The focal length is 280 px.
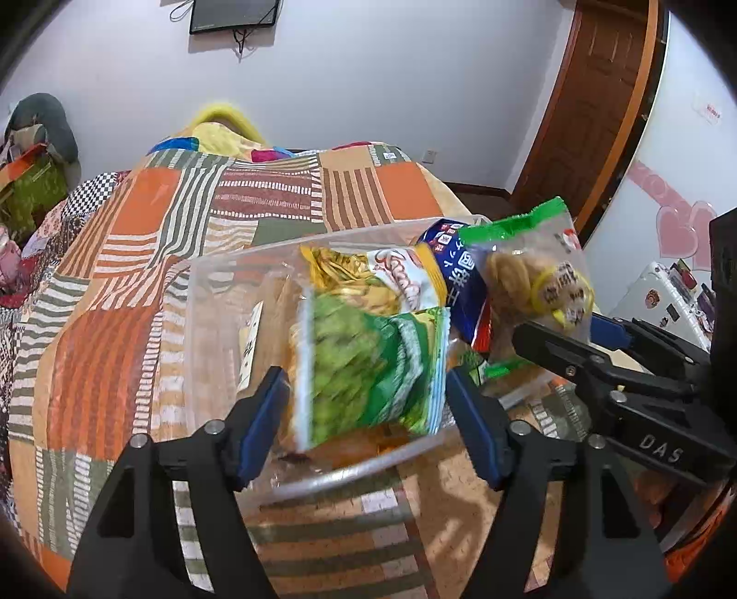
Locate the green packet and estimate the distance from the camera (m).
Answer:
(369, 369), 0.118 m

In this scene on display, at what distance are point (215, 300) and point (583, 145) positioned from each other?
7.006 feet

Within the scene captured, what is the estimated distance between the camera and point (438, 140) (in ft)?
5.169

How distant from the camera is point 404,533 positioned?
0.123 metres

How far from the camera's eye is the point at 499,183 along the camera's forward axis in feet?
6.617

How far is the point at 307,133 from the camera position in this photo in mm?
1295

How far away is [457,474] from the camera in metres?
0.152

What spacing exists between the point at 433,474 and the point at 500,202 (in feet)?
7.538

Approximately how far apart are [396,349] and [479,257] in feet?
0.208

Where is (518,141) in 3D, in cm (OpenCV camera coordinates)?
(116.4, -122.2, 174.0)

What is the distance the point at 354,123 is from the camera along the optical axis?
4.388 feet

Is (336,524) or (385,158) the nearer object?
(336,524)

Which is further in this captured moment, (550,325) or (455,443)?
(455,443)

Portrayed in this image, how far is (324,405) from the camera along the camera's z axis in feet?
0.356

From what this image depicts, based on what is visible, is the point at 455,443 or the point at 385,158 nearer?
the point at 455,443

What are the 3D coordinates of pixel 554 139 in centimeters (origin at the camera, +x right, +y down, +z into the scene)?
(133.9, -114.5, 148.3)

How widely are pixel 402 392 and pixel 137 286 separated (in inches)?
14.24

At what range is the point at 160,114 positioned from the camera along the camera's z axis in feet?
2.831
